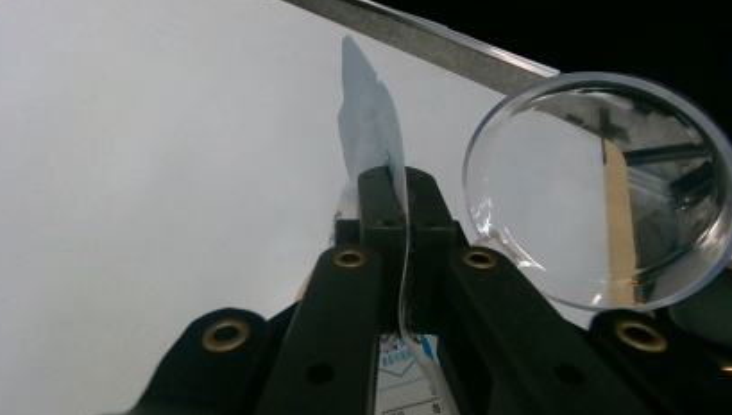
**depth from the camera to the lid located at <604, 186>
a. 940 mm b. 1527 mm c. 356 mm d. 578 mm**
c

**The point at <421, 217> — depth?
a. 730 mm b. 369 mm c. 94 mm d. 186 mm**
c

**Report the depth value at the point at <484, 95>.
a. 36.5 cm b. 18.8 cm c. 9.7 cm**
a

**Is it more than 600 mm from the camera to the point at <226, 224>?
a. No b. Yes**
a

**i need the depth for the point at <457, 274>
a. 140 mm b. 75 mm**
b

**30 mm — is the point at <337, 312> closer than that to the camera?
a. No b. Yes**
a

